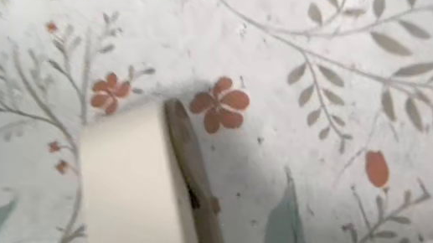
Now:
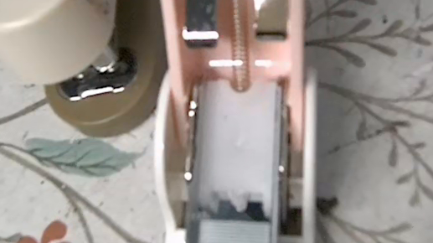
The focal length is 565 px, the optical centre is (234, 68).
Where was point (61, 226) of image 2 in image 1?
out of view
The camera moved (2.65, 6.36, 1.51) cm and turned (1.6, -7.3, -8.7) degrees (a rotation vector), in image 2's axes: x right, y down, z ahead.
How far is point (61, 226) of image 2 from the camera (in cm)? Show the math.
Same point in image 1: out of view, so can't triangulate
Depth by eye: about 12.2 cm
